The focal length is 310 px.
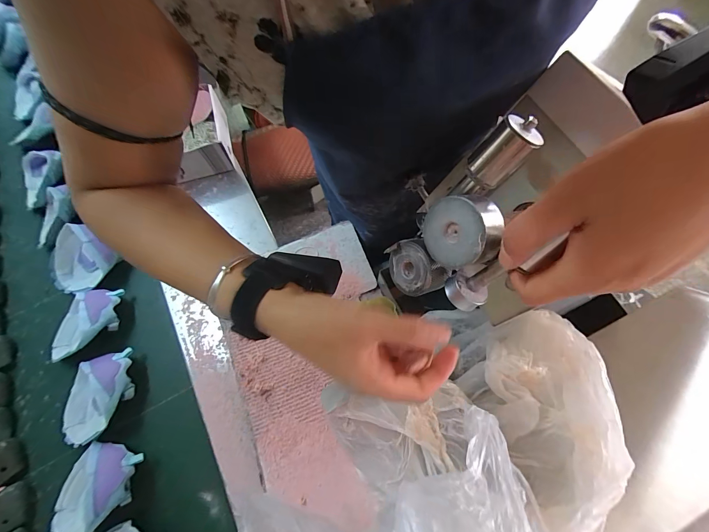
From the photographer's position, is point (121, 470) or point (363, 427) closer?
point (363, 427)

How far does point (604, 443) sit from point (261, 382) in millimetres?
473

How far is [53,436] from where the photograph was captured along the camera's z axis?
22.07 inches

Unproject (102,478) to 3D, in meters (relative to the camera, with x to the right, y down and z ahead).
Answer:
(-0.387, 0.326, 0.475)

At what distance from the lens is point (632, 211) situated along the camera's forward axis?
143 millimetres

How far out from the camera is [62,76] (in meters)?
0.22

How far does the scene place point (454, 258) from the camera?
0.23m

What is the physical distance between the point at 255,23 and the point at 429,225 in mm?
178

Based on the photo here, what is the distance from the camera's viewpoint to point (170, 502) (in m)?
0.51

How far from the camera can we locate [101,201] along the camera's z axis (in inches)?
10.83

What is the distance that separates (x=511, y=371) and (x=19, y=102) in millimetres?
1288

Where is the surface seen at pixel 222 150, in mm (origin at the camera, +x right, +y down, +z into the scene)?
(-288, -251, 673)

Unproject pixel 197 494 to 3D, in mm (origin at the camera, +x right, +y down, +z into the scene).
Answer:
(-264, 383, 519)

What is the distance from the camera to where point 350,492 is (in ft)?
1.56

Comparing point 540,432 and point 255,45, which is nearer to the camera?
point 255,45

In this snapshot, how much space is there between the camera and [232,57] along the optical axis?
21.8 cm

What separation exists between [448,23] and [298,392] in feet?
1.75

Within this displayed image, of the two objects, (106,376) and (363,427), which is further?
(106,376)

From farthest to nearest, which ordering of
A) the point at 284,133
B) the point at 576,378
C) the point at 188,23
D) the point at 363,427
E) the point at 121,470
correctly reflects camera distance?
1. the point at 284,133
2. the point at 121,470
3. the point at 576,378
4. the point at 363,427
5. the point at 188,23

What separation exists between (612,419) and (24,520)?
32.58 inches

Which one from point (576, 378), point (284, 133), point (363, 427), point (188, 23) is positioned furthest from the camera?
point (284, 133)

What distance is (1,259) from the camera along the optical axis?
0.74 meters

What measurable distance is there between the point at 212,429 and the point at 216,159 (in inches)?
21.33
